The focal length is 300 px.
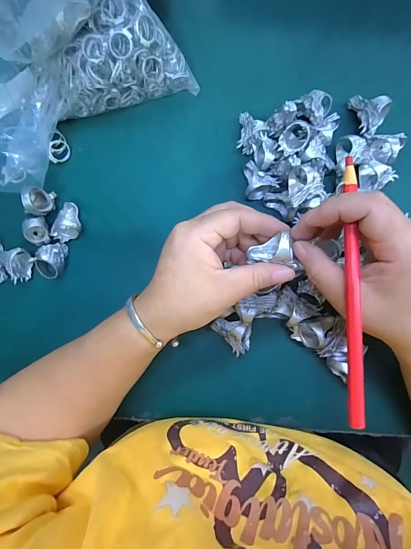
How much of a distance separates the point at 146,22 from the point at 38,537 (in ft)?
1.223

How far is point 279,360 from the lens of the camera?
0.287 m

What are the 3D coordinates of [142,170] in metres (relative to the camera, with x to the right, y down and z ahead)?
(-0.067, -0.109, 0.322)

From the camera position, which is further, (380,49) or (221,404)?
(380,49)

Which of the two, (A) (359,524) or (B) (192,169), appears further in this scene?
(B) (192,169)

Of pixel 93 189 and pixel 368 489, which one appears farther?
pixel 93 189

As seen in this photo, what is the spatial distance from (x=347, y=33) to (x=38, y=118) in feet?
1.074

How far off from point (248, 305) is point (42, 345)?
22.5 centimetres

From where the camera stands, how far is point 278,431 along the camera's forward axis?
0.247m

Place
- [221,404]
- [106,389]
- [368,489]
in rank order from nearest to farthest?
[368,489], [106,389], [221,404]

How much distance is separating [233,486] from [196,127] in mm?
316

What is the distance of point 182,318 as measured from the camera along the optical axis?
0.212 m

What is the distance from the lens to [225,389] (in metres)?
0.287

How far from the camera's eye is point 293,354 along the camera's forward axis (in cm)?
28.8

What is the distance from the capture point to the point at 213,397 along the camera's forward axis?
0.943 feet

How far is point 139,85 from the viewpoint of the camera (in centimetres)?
30.4

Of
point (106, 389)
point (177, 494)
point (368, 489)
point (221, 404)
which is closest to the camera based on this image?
point (177, 494)

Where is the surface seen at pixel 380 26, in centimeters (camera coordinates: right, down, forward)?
(18.3, -25.9, 31.9)

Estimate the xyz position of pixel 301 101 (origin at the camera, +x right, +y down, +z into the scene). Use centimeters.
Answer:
(9.3, -16.7, 29.5)

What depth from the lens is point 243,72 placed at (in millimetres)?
318

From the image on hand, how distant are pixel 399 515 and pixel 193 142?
13.25 inches

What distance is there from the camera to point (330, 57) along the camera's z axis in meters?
0.318

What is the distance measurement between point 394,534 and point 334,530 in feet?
0.115
